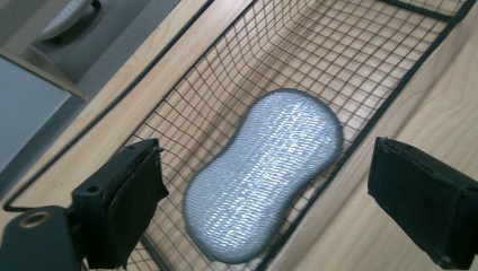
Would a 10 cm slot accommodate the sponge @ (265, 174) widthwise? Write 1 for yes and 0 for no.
1
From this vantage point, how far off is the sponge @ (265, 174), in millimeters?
220
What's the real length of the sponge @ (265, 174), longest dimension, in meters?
0.174
